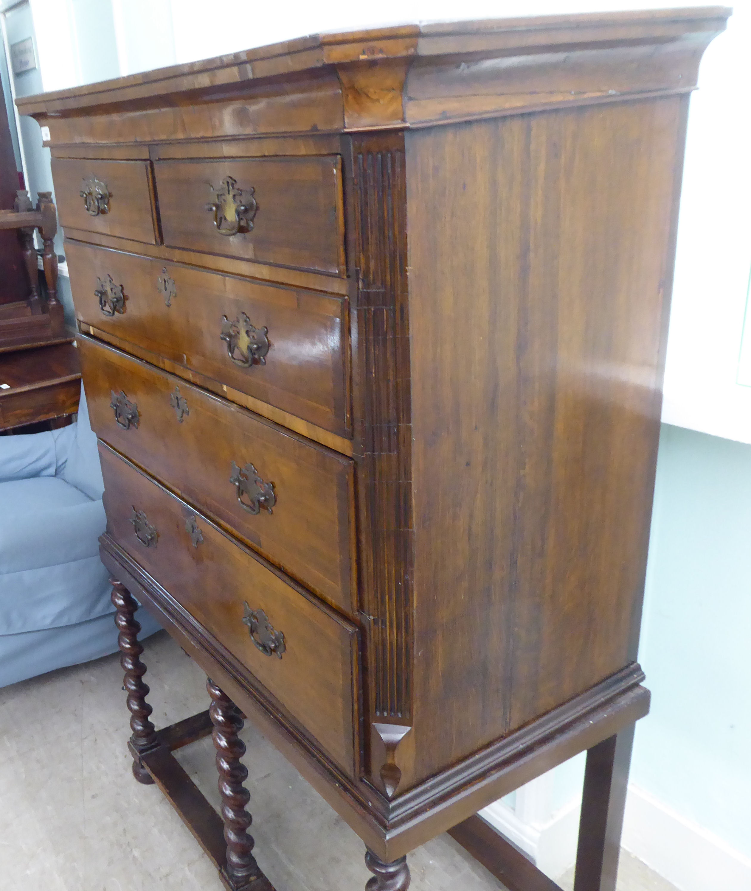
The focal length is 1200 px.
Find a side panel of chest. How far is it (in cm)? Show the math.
Pixel: (535, 402)
Edges: (503, 733), (562, 113)
Size in the image = √((562 − 503)² + (733 − 113)²) = 623 px
Real size ≈ 83.0 cm
Distance from the camera = focal length × real size ÷ size in the image = 1200 × 83.0 ÷ 623 = 159.9 cm
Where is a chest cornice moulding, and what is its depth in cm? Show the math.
Pixel: (402, 76)
Edges: (22, 113), (723, 28)
Size in the image = √((723 − 22)² + (113 − 28)²) = 706 px
Real size ≈ 83.7 cm
Distance from the camera = focal length × real size ÷ size in the image = 1200 × 83.7 ÷ 706 = 142.3 cm
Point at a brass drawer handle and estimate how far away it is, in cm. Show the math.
Pixel: (232, 208)
Edges: (226, 176), (236, 233)
Size in the image = √((236 − 226)² + (233 − 176)²) = 58 px
Real size ≈ 7.8 cm
Distance from the camera = focal length × real size ÷ size in the image = 1200 × 7.8 ÷ 58 = 161.4 cm
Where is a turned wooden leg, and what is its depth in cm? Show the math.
Pixel: (133, 680)
Edges: (115, 578), (147, 785)
Size in the image = √((147 − 115)² + (785 − 578)²) = 209 px
Real size ≈ 45.7 cm
Distance from the camera = focal length × real size ÷ size in the image = 1200 × 45.7 ÷ 209 = 262.4 cm
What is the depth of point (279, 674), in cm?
181.4
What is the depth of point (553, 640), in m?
1.76
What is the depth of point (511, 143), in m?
1.46
